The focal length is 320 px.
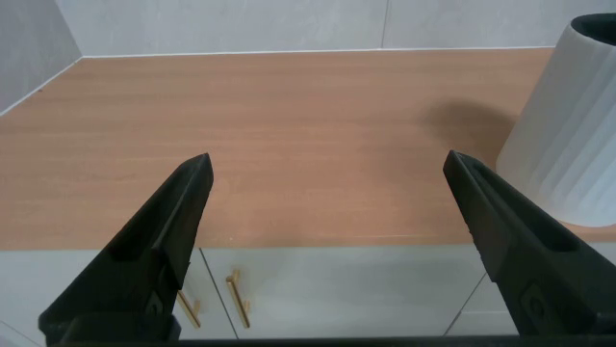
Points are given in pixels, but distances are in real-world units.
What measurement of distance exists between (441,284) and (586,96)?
0.898 feet

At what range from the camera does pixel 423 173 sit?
0.446m

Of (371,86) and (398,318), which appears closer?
(398,318)

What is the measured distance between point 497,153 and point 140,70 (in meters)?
0.755

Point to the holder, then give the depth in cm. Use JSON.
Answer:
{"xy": [568, 125], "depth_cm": 33.1}

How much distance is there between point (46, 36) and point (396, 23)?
2.604ft

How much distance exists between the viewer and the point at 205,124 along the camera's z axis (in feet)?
1.788

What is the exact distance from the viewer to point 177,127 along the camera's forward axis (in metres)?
0.540

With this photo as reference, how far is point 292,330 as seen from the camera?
0.542 meters

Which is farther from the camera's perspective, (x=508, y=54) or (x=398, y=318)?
(x=508, y=54)

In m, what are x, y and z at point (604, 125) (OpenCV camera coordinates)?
(0.294, -0.052, 0.307)

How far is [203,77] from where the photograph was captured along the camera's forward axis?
27.55 inches

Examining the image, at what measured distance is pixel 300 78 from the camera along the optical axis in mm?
690

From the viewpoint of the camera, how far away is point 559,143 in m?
0.344

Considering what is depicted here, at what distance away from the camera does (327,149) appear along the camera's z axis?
0.488 m

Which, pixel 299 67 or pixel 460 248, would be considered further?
pixel 299 67

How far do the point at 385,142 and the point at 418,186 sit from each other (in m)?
0.106

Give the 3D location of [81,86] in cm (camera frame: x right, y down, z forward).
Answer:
(-48.7, -19.8, 67.5)
